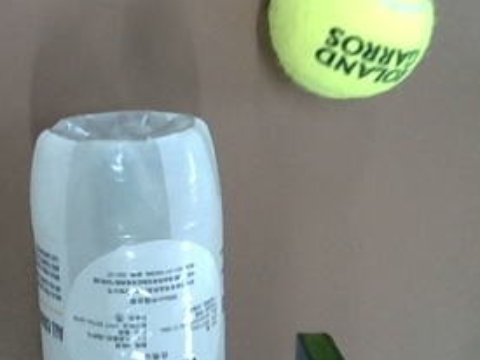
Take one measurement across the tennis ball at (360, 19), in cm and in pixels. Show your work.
Physical span ≈ 6.7 cm
Edge pixels: (267, 19), (433, 19)
Apparent span = 433 − 267 = 166 px
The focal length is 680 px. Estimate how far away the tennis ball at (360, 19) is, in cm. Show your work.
Distance from the camera = focal length × physical span ÷ apparent span = 680 × 6.7 ÷ 166 = 27.4 cm
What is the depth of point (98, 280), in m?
0.242
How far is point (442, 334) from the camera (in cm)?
38.9
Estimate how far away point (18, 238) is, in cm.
29.4
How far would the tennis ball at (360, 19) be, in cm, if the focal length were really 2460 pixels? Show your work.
Distance from the camera = focal length × physical span ÷ apparent span = 2460 × 6.7 ÷ 166 = 99.3 cm
